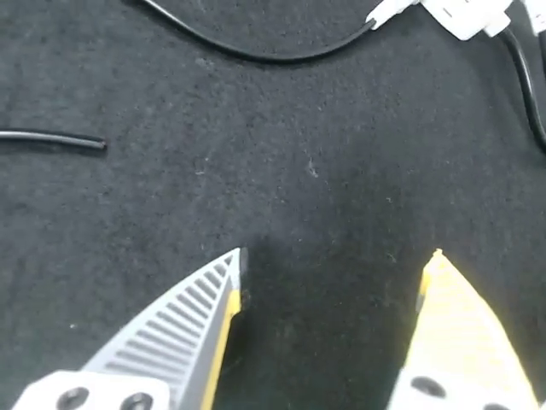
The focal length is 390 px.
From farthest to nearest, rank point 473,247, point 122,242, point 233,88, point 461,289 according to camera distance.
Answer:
point 473,247
point 233,88
point 122,242
point 461,289

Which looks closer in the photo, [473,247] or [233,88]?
[233,88]

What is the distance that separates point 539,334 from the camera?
19.5cm

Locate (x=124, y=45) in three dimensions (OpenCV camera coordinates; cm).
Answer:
(-5.7, -6.4, 16.0)

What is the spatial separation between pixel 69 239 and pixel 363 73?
0.154 m

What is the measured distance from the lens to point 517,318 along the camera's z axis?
193mm

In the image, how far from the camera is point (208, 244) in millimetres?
152

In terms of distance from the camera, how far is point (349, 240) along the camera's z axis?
0.173 m

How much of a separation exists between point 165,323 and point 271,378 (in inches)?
2.80

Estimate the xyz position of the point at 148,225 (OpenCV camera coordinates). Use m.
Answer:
(-0.043, 0.009, 0.147)

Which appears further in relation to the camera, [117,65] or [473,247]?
[473,247]

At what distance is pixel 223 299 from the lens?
0.360ft

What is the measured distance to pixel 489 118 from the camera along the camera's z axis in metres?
0.217

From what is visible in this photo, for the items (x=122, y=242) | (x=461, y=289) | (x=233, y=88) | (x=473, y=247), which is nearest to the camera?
(x=461, y=289)

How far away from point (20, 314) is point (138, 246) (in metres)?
0.043

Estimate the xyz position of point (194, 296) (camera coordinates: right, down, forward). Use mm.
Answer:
(-19, 26, 106)

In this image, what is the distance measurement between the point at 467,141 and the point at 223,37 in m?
0.138

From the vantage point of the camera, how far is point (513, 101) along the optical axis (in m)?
0.226

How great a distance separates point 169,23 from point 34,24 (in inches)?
2.05

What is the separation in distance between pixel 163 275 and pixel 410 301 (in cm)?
11.0

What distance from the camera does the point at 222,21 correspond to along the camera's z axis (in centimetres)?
17.7

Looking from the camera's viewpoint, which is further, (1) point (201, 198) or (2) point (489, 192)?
(2) point (489, 192)

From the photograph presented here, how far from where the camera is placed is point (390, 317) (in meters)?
0.171
